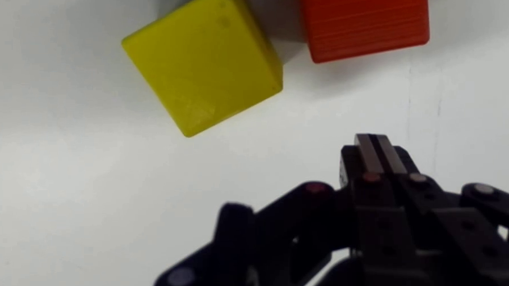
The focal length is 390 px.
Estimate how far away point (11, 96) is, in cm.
21.3
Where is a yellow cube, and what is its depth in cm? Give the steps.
Position in the image: (202, 54)
Edges: (177, 9), (235, 113)
Size in the image = sqrt((235 - 177)^2 + (113 - 9)^2) = 119 px
Actual size ≈ 4.8 cm
Depth = focal length * actual size / size in the image = 390 * 4.8 / 119 = 15.7 cm
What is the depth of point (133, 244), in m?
0.247
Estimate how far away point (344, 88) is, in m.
0.218
